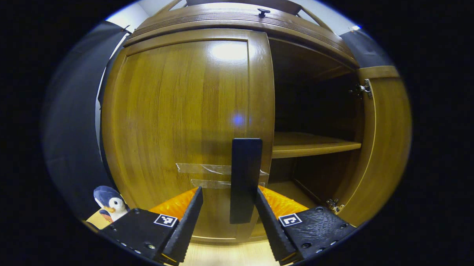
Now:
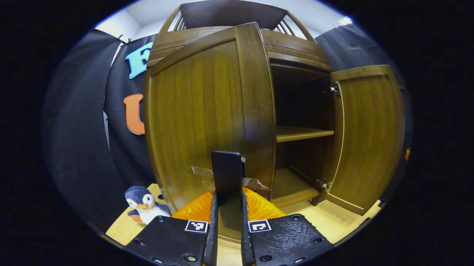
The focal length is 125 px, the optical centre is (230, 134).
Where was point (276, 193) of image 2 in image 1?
hidden
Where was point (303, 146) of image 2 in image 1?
[317, 158]
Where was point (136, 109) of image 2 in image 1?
hidden
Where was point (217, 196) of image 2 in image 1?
on the gripper
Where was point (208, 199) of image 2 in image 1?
on the gripper
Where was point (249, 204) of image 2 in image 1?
on the gripper
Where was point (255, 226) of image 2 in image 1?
on the gripper
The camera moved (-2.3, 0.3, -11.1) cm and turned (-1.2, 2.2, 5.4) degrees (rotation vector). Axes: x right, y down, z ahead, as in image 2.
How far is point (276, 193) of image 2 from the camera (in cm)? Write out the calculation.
Same point in image 1: hidden, so can't triangulate
Estimated depth ≈ 39.5 cm
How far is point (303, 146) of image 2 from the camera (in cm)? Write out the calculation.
Same point in image 1: (317, 158)
Lens distortion: too large to triangulate
Estimated depth ≈ 47.6 cm
